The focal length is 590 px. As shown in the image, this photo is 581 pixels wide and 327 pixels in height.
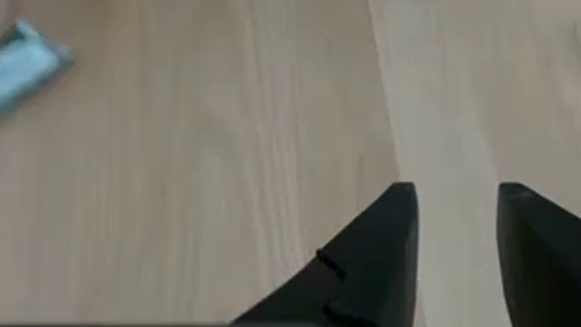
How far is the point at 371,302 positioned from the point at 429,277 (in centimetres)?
20.5

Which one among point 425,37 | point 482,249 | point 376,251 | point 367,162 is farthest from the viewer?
point 425,37

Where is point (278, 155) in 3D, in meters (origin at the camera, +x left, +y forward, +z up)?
(0.004, 0.290, 0.004)

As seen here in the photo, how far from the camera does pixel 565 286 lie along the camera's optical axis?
7.0 cm

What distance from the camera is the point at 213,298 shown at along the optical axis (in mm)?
263

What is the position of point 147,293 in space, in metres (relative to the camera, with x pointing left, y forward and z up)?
(0.057, 0.267, -0.053)

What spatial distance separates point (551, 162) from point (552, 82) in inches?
1.94

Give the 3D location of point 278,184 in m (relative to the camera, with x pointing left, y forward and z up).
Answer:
(0.004, 0.283, -0.009)

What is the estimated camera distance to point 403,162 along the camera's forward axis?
0.931 feet

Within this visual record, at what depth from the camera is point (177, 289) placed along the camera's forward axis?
0.266m

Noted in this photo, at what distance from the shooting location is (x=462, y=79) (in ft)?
0.991

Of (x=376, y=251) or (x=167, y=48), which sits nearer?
(x=376, y=251)

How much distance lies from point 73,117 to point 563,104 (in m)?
0.247

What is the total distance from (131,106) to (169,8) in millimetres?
63

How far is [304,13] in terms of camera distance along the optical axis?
0.326 meters

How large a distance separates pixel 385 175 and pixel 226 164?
0.076 m

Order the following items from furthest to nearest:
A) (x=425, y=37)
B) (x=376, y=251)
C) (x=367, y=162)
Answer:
(x=425, y=37)
(x=367, y=162)
(x=376, y=251)

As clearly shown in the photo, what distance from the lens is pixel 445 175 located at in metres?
0.279

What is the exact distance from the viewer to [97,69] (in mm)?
317

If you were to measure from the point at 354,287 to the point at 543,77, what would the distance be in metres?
0.272

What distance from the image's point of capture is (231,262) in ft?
0.883

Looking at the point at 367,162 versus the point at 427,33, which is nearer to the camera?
the point at 367,162

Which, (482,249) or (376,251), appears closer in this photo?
(376,251)
